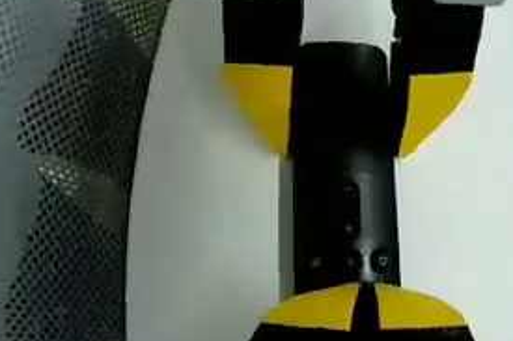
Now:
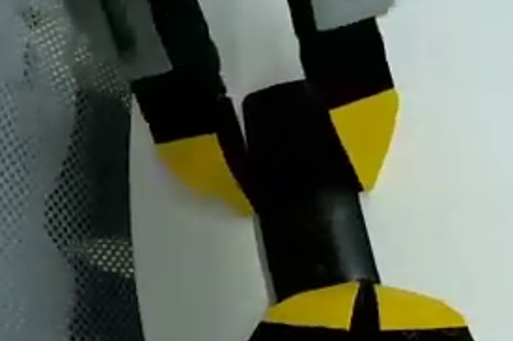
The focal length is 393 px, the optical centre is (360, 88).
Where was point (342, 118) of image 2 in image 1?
[418, 85]
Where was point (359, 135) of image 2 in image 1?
[422, 105]
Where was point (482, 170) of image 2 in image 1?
[504, 166]
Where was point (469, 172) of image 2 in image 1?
[493, 165]
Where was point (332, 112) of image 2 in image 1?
[413, 78]
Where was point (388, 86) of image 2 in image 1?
[468, 69]
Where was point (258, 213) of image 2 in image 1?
[293, 158]
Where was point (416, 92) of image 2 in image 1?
hidden
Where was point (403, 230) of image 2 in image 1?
[427, 203]
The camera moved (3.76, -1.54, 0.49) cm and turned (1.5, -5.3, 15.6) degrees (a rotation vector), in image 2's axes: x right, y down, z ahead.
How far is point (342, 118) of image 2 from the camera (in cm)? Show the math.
Match in image 1: (418, 85)
Lens distortion: small
Without the rotation = (418, 85) rotated by (-1.5, 5.3, -15.6) degrees = (454, 74)
Parallax in x = 454 - 342 = 112 px
Pixels from centre = 454 - 360 = 94 px
Depth = (focal length · move right - pixels from centre · move ahead) / parallax = (393 · 3.76 - 94 · 0.49) / 112 = (1477.68 - 46.06) / 112 = 1431.62 / 112 = 12.8 cm
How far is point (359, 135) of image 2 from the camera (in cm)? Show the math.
Match in image 1: (422, 105)
Lens distortion: small
Without the rotation = (422, 105) rotated by (-1.5, 5.3, -15.6) degrees = (463, 93)
Parallax in x = 463 - 359 = 104 px
Pixels from centre = 463 - 360 = 103 px
Depth = (focal length · move right - pixels from centre · move ahead) / parallax = (393 · 3.76 - 103 · 0.49) / 104 = (1477.68 - 50.47) / 104 = 1427.21 / 104 = 13.7 cm
